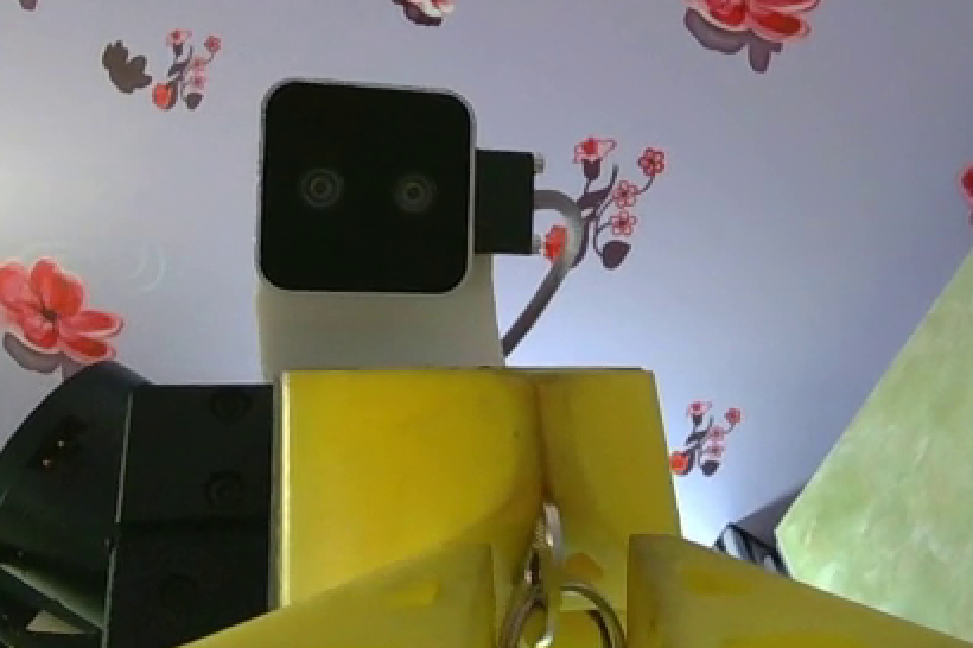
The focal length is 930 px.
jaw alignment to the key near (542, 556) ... 0.002 m to the left; 0.001 m up
